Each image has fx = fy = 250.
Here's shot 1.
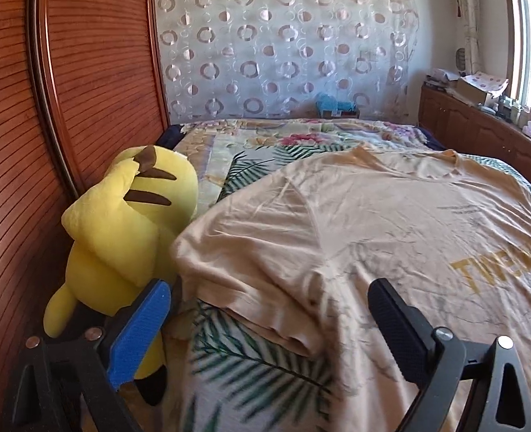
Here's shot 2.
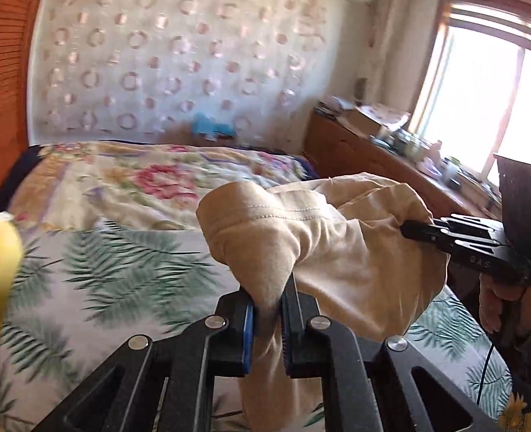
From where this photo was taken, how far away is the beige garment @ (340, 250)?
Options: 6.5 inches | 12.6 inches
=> 6.5 inches
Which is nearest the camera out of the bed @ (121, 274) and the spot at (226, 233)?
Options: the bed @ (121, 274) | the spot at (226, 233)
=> the spot at (226, 233)
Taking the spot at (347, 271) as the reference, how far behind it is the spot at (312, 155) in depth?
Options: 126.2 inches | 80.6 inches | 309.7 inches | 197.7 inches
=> 80.6 inches
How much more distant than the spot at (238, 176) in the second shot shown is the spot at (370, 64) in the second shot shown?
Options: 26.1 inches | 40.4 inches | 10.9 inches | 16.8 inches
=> 26.1 inches
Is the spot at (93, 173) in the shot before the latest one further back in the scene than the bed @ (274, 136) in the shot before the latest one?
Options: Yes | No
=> No
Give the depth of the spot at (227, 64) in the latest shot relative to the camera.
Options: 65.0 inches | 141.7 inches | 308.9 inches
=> 65.0 inches
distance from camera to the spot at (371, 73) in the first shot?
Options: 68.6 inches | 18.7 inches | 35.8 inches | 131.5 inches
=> 68.6 inches
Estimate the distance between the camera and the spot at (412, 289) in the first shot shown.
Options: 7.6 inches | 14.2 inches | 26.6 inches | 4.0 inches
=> 7.6 inches
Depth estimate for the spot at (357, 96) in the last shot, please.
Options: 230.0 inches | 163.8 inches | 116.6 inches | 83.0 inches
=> 83.0 inches
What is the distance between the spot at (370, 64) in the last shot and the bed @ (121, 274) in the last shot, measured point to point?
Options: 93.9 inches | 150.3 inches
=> 93.9 inches
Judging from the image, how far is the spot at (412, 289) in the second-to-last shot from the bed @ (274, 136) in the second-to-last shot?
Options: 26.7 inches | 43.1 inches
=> 43.1 inches
